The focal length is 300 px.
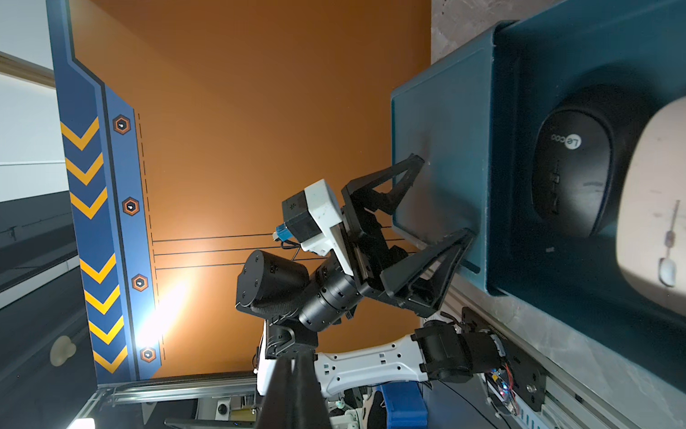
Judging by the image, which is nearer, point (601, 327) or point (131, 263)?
point (601, 327)

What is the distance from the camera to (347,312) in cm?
36.2

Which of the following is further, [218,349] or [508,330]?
[218,349]

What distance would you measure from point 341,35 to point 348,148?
0.267 m

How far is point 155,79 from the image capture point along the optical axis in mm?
677

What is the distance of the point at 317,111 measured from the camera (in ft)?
2.556

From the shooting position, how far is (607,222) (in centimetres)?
23.4

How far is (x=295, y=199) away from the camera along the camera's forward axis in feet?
0.896

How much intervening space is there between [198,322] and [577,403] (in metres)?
0.760

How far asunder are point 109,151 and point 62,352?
6.504 feet

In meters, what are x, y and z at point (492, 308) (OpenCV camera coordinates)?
(0.271, 0.162, 0.628)

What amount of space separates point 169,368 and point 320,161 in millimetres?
657

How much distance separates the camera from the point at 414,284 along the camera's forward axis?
28.1cm

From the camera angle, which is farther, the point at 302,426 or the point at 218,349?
the point at 218,349

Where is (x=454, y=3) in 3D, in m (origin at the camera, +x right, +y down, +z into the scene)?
(0.230, -0.418, 0.670)

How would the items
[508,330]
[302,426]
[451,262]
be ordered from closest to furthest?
[302,426], [451,262], [508,330]

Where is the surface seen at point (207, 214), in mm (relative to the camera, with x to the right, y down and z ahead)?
(-356, -2, 748)

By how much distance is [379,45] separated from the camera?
0.789 meters

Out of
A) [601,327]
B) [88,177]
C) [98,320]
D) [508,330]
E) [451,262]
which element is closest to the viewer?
[601,327]

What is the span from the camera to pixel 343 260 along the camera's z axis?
29.9 centimetres

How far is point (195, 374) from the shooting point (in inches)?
31.21

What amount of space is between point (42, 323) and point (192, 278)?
1.892 m

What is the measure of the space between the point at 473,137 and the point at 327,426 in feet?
0.813
